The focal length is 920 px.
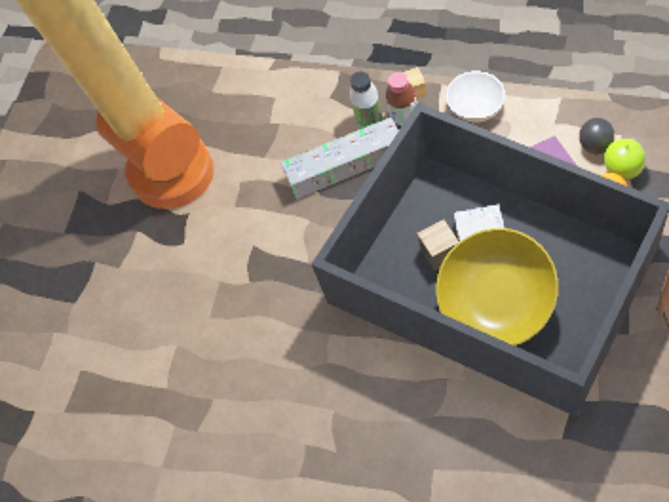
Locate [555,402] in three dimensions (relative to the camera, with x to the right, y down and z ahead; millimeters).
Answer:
(297, 204, 1205)

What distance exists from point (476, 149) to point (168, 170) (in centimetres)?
45.2

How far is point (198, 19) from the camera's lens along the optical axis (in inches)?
105.84

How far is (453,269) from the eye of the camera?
1.309 m

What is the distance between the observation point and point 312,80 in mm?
1571

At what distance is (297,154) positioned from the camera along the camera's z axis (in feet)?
4.928

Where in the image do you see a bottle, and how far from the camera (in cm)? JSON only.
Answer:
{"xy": [363, 99], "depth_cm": 143.3}

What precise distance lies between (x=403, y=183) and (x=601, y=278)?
333 millimetres

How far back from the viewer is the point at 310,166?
143.7cm

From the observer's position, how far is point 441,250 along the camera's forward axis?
1319 millimetres

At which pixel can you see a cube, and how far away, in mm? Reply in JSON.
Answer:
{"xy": [436, 244], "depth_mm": 1326}

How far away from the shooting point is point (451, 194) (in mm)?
1415

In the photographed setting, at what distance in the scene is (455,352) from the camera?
1252 millimetres

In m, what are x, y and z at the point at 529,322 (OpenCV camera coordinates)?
(0.273, 0.100, 1.270)

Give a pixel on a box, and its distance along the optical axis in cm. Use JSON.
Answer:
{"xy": [339, 158], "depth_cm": 143.5}
